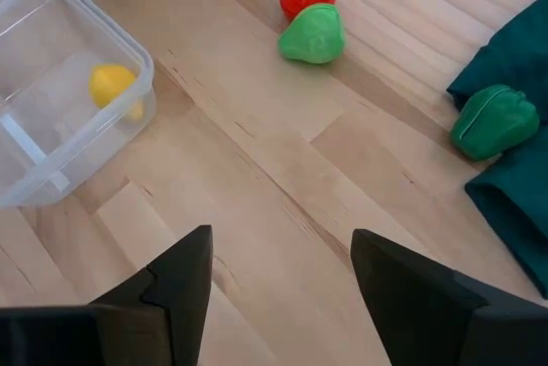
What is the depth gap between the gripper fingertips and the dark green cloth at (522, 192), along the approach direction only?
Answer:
approximately 12.1 centimetres
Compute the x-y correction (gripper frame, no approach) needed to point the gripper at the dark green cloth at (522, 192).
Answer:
right by 18.4 centimetres, down by 3.0 centimetres
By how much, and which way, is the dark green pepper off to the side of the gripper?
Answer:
right by 17.5 centimetres
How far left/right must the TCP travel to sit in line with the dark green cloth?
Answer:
right by 18.4 centimetres
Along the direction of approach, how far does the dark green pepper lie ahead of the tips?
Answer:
approximately 15.0 centimetres
